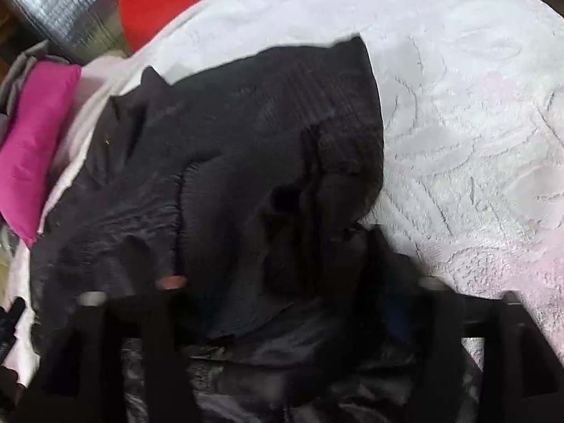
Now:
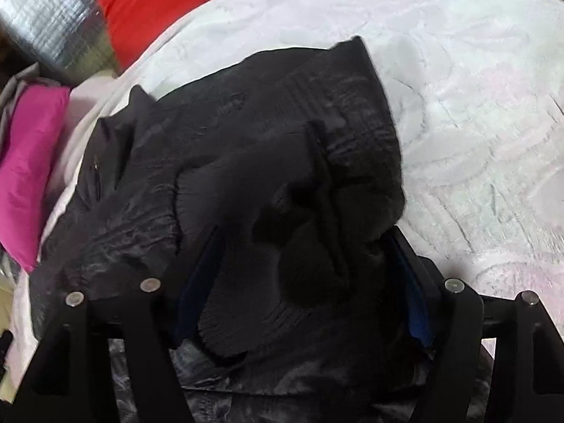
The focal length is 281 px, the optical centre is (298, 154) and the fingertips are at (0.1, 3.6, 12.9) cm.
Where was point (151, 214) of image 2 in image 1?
[157, 203]
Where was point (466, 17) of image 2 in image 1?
[465, 25]
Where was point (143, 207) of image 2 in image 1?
[150, 196]
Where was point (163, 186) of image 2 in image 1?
[171, 177]
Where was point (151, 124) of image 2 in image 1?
[163, 106]
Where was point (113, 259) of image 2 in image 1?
[119, 239]
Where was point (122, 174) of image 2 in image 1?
[132, 152]
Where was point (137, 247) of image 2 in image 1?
[143, 231]
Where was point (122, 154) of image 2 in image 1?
[133, 132]
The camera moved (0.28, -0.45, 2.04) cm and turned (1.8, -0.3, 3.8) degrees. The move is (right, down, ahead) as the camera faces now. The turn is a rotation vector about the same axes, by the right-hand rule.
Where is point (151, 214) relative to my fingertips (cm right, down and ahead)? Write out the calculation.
Match in image 1: (157, 203)
Lens distortion: too large to triangulate
Depth by eye ≈ 13.9 cm
Right of the camera ≈ -8.2 cm
Down from the camera ≈ 3.4 cm
Offset = (right, down, depth) - fingertips = (-8.2, 3.4, 13.9) - (0.1, 3.6, 12.9) = (-8.3, -0.2, 1.0) cm
Would the fingertips close on that exact spot? no
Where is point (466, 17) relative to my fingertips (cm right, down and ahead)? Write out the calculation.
Match in image 1: (465, 25)
Lens distortion: too large to triangulate
Depth by eye ≈ 17.7 cm
Right of the camera ≈ 13.6 cm
Down from the camera ≈ -11.1 cm
Offset = (right, down, depth) - fingertips = (13.6, -11.1, 17.7) - (0.1, 3.6, 12.9) = (13.5, -14.7, 4.8) cm
Would the fingertips close on that exact spot? no
